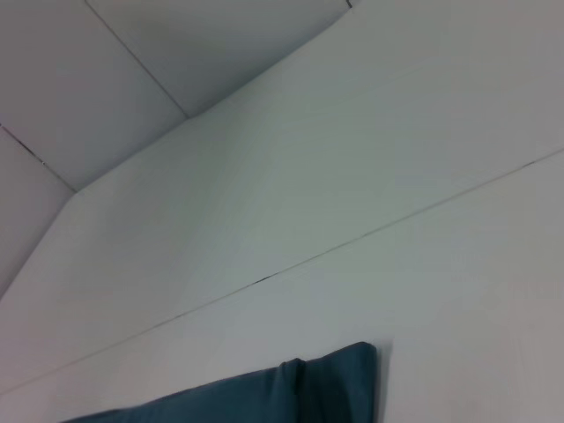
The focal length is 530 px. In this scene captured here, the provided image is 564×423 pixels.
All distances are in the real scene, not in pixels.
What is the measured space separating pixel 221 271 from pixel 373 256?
19.7cm

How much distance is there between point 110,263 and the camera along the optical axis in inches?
31.31

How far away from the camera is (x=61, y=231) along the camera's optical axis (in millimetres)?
1111

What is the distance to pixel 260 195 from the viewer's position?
0.637 metres

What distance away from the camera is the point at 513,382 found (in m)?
0.285

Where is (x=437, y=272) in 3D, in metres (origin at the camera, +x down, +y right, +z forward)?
(0.041, 0.104, 0.372)

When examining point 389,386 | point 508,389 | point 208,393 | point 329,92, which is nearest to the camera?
point 508,389

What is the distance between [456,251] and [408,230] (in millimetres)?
54

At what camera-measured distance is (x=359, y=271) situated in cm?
42.5

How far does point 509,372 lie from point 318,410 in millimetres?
121

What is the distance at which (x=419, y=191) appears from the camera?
0.449m

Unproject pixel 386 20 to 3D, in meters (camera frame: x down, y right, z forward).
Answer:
(-0.278, 0.143, 0.773)

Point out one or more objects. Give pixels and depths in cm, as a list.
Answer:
- shirt [291, 392]: 36.3 cm

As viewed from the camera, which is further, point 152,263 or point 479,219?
point 152,263

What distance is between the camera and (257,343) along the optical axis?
17.42 inches

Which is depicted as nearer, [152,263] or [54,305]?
[152,263]

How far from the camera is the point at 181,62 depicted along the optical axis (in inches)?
38.97

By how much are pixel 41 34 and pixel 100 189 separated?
0.319 meters
